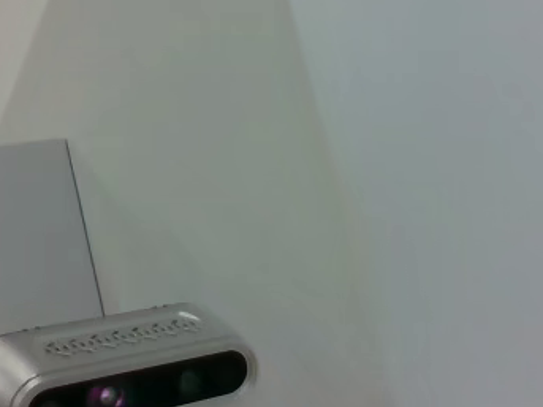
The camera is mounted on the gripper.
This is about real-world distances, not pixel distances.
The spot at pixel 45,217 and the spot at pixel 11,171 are 10 cm apart.
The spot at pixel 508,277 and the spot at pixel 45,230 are 113 cm apart.
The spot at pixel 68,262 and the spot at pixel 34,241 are 7 cm apart.
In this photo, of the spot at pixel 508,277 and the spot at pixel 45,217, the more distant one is the spot at pixel 45,217.
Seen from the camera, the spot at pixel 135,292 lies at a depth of 154 cm.
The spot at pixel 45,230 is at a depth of 170 cm.
